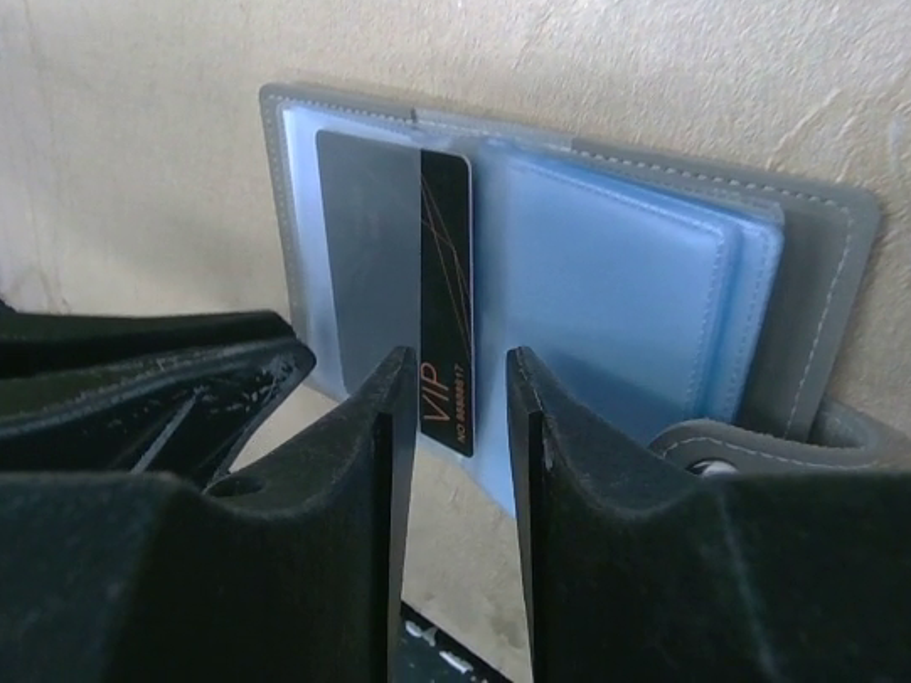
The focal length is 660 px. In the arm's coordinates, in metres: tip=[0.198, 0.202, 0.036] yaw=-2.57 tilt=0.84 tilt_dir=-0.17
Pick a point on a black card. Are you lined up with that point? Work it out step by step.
Black card: pixel (445, 174)
Spot straight below the gripper: (504, 334)
Offset right in the image ≈ -0.015 m
Offset up in the image ≈ 0.038 m
Image right, in the arm's axes = (cos(yaw), sin(yaw)) = (cos(-2.57), sin(-2.57)) = (-0.841, -0.541)
Image up, in the arm's axes = (-sin(yaw), cos(yaw)) = (0.541, -0.841)
Move = offset right × image right + offset up × image up = -0.015 × (-0.841, -0.541) + 0.038 × (0.541, -0.841) = (0.033, -0.024) m
Goal = tip + move = (0.198, 0.202) + (0.033, -0.024) = (0.231, 0.178) m
Distance to move = √(0.033² + (-0.024)²) = 0.041 m
Lined up (within 0.02 m)? 0.041 ≥ 0.02, so no
